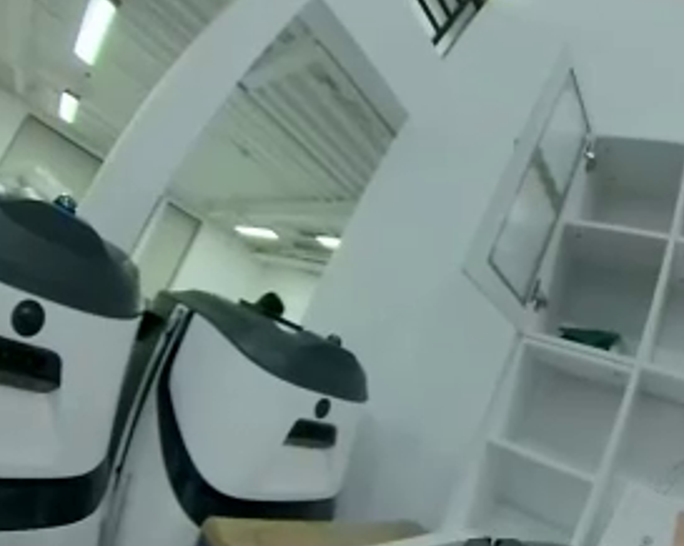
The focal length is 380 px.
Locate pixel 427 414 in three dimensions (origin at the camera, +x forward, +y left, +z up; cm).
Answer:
(110.9, -24.8, -44.0)

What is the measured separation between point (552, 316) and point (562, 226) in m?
0.23

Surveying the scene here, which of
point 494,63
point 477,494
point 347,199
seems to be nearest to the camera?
point 477,494

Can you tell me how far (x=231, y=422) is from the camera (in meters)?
0.81

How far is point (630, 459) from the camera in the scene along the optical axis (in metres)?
0.63

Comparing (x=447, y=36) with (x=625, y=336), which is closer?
(x=625, y=336)

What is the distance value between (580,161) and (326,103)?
213.5 centimetres

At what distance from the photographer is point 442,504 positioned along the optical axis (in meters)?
0.93

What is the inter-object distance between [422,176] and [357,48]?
27.38 inches

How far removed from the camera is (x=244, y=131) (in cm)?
362.3

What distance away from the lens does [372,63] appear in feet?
5.88

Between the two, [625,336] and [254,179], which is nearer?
[625,336]

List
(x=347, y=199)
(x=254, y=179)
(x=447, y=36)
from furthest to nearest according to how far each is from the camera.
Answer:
(x=254, y=179)
(x=347, y=199)
(x=447, y=36)

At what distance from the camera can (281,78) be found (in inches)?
103.16

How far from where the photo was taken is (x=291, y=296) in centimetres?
594.3

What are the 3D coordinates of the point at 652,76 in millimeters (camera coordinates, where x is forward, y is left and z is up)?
(1105, -1104, 855)

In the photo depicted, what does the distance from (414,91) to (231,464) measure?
1911 mm

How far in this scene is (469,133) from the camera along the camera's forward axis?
1611 mm

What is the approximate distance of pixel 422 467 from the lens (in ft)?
3.40

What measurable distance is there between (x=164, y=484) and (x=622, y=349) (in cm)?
109.4

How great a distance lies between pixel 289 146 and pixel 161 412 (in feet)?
9.80

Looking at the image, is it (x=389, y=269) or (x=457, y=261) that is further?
(x=389, y=269)

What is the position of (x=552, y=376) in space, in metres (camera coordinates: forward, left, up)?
(0.862, -0.544, -0.268)
